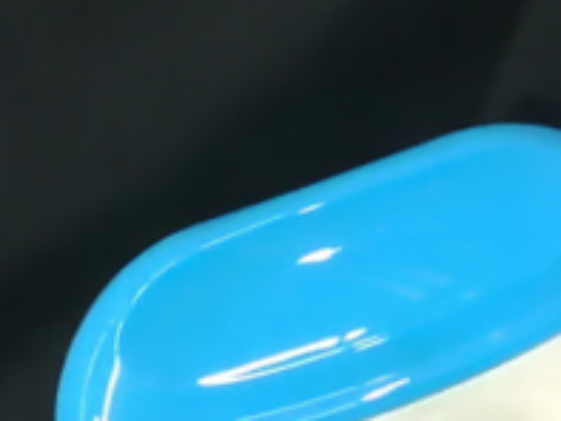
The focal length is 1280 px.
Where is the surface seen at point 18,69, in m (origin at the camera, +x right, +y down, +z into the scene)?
(-0.060, -0.032, 0.299)

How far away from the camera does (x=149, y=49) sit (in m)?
0.304

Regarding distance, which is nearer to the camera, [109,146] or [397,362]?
[397,362]

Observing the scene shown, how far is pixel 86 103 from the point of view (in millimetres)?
300

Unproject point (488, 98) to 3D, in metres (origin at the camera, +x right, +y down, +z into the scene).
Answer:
(0.051, -0.027, 0.315)

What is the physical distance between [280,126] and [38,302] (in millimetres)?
70

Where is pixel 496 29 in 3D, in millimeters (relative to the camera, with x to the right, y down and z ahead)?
(53, -44, 316)

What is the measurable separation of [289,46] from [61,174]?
0.203 ft

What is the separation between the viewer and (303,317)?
280 millimetres

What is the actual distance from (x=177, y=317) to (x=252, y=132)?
0.168ft

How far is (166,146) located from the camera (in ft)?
0.991

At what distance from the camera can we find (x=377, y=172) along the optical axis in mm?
296

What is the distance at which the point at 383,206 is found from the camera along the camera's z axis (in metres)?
0.290

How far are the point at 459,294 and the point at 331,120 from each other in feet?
0.181

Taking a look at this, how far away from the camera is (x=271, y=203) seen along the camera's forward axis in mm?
294

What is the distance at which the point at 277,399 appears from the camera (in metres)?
0.275

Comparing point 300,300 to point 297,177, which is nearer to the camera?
point 300,300

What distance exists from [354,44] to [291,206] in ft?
0.151

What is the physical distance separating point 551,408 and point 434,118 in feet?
0.253

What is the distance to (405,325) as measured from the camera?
0.279 meters
